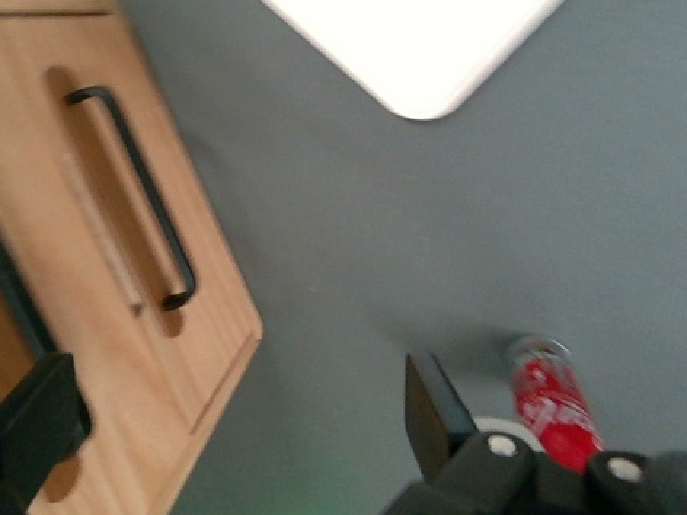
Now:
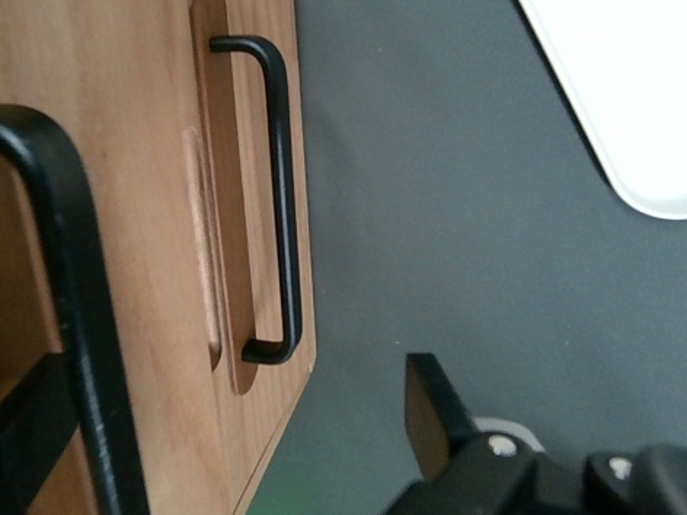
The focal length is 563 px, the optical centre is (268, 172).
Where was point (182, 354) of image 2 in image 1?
[100, 298]
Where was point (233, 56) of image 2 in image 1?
[86, 103]
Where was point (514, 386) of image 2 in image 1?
[406, 289]
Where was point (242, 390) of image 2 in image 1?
[172, 334]
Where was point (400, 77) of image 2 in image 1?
[234, 89]
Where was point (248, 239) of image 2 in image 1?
[143, 225]
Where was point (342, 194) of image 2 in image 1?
[230, 188]
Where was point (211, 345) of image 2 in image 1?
[134, 302]
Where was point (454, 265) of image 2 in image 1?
[325, 211]
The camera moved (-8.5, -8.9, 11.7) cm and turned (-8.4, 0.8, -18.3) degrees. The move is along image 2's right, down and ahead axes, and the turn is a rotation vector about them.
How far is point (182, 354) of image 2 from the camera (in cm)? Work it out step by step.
In image 1: (100, 298)
Lens distortion: small
With the camera's turn undone = (100, 298) rotated by (8.4, -0.8, 18.3) degrees = (76, 156)
Disparity in y = 156 - 354 = -198 px
Pixels from centre = 156 - 172 = -16 px
Depth = (focal length × move down - pixels from centre × move ahead) / disparity = (563 × (-8.9) - (-16) × 11.7) / (-198) = (-5010.7 - (-187.2)) / (-198) = -4823.5 / (-198) = 24.4 cm
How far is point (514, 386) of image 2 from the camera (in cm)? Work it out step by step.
In image 1: (406, 289)
Lens distortion: small
With the camera's turn undone = (406, 289) rotated by (8.4, -0.8, 18.3) degrees = (365, 241)
Disparity in x = 365 - 514 = -149 px
Pixels from centre = 365 - 268 = 97 px
Depth = (focal length × move right - pixels from centre × move ahead) / disparity = (563 × (-8.5) - 97 × 11.7) / (-149) = (-4785.5 - 1134.9) / (-149) = -5920.4 / (-149) = 39.7 cm
